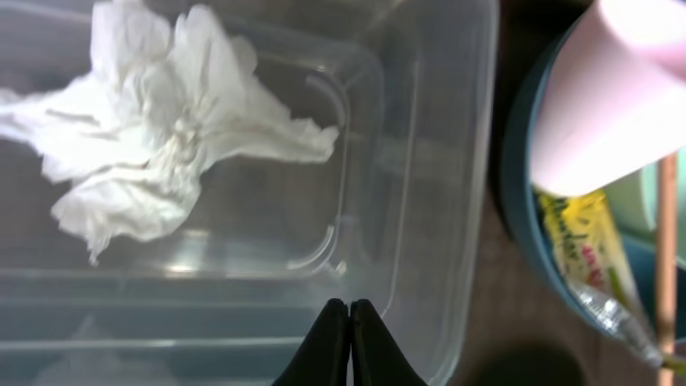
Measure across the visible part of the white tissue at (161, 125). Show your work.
Real size ≈ 10.4 cm
Opposite edges: (57, 219), (251, 46)
Apparent size = √((251 - 57)² + (219 - 46)²) = 260 px
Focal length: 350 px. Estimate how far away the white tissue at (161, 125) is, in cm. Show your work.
Distance from the camera = focal length × real size / apparent size = 350 × 10.4 / 260 = 14.0 cm
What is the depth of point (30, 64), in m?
0.155
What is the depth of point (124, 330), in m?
0.164
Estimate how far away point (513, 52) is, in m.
0.223
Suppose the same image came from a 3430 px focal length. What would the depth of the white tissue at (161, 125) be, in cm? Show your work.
Distance from the camera = focal length × real size / apparent size = 3430 × 10.4 / 260 = 137.2 cm
